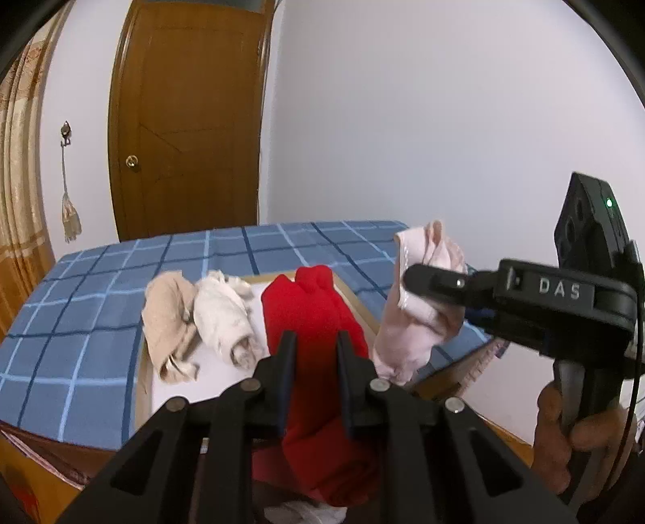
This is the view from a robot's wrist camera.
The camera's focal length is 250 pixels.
Is the point at (427, 162) at less than 1 m from the camera?
yes
Is the point at (285, 188) at less than 2 m from the camera?
yes
Is the point at (173, 146) at less than 0.43 m from the camera?
no
Is the point at (261, 373) at less than 0.1 m from the camera?
yes
Is the point at (281, 166) at less than 2 m from the camera?
yes
Is the point at (262, 281) at less than 0.77 m from the camera?
yes
